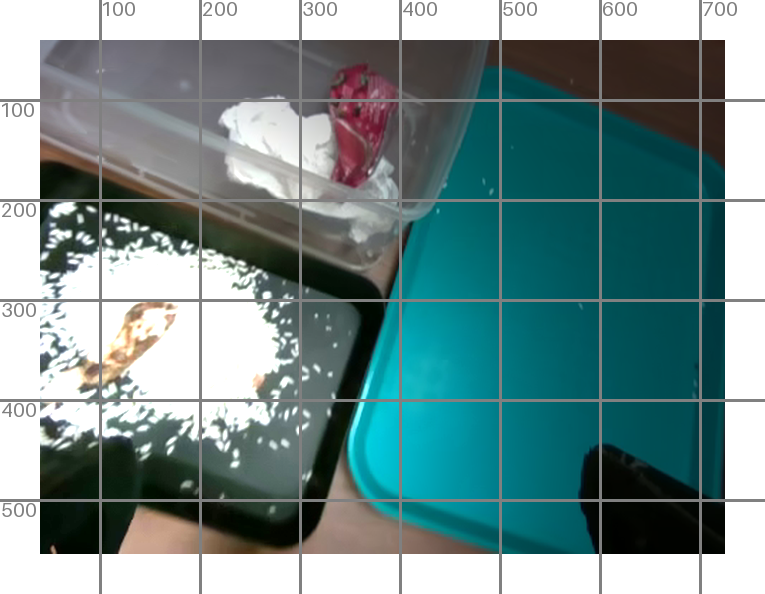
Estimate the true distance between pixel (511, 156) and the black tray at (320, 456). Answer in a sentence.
The distance of pixel (511, 156) from the black tray at (320, 456) is about 31.7 cm.
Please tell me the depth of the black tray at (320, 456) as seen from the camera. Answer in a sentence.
From where the picture was taken, the black tray at (320, 456) is about 33.2 cm away.
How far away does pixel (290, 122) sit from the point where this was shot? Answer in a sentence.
Pixel (290, 122) sits 34.8 cm from the camera.
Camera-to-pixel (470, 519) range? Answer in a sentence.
Relative to the camera, pixel (470, 519) sits at a depth of 34.4 cm.
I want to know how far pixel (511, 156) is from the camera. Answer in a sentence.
Along the camera's viewing axis, pixel (511, 156) is 44.1 cm out.
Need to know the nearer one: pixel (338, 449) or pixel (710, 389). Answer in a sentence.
Between pixel (338, 449) and pixel (710, 389), the lens is nearest to pixel (338, 449).
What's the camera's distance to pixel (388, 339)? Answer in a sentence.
As far as I can tell, pixel (388, 339) is 36.3 cm from the camera.
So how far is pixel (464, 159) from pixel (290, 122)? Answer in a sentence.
The vector from pixel (464, 159) to pixel (290, 122) has a length of 16.5 cm.
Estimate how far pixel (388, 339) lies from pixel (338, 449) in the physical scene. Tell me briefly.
Straight-line distance, pixel (338, 449) to pixel (388, 339): 9.0 cm.
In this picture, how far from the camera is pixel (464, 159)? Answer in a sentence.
In this image, the depth of pixel (464, 159) is roughly 42.8 cm.
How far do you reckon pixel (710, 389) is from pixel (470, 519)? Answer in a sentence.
A string stretched from pixel (710, 389) to pixel (470, 519) would measure 24.6 cm.
